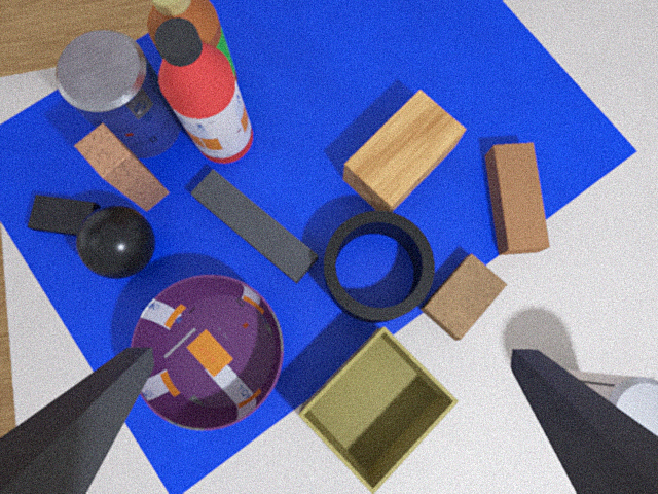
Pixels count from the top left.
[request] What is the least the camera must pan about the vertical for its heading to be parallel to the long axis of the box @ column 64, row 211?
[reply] 83 deg
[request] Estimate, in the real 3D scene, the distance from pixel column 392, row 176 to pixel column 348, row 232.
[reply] 2.6 inches
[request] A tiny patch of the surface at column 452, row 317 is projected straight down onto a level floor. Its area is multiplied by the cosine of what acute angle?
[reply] 0 deg
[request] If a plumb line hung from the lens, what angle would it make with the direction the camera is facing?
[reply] 11 deg
